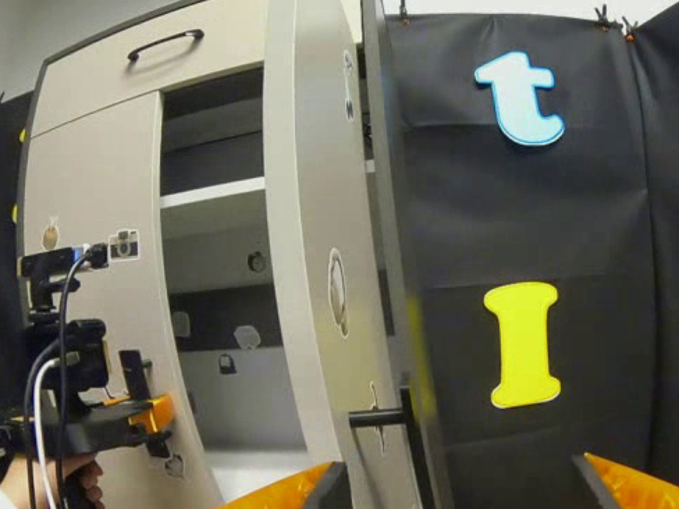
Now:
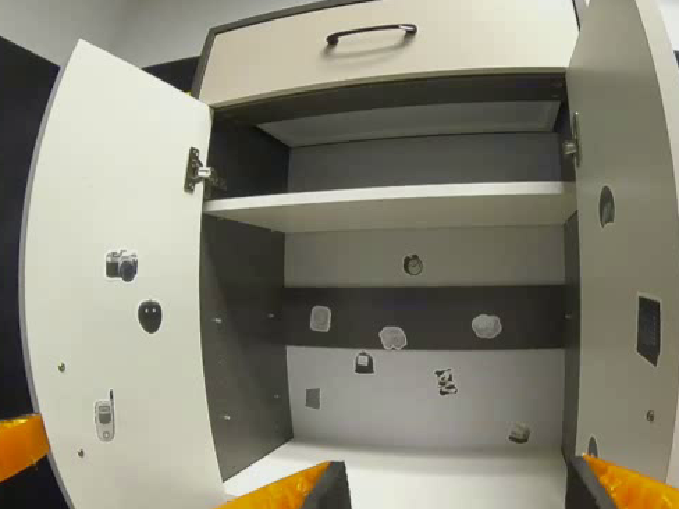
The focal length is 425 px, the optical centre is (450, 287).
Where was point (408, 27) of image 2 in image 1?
[195, 32]
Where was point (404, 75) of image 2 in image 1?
[193, 80]
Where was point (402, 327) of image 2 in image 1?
[254, 325]
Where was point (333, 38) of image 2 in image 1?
[133, 54]
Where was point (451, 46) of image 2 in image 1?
[231, 44]
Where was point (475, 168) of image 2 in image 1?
hidden
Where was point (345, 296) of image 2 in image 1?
[196, 299]
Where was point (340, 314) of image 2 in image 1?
[198, 318]
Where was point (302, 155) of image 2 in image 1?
hidden
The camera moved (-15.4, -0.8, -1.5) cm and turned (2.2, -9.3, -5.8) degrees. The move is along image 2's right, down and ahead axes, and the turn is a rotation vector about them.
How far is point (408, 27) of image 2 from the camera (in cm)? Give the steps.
In image 1: (195, 32)
Lens distortion: too large to triangulate
Estimated depth ≈ 38.5 cm
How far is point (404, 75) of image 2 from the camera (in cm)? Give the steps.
In image 1: (193, 80)
Lens distortion: too large to triangulate
Estimated depth ≈ 40.5 cm
